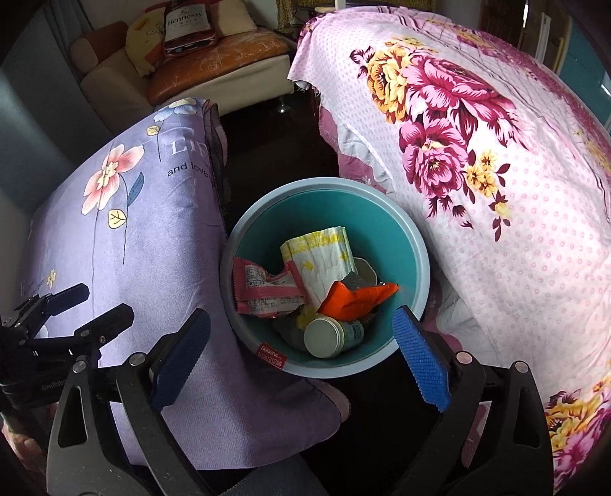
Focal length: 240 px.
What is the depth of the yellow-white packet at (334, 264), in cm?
33.7
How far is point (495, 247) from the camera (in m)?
0.20
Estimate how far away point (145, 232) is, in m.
0.23
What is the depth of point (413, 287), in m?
0.24
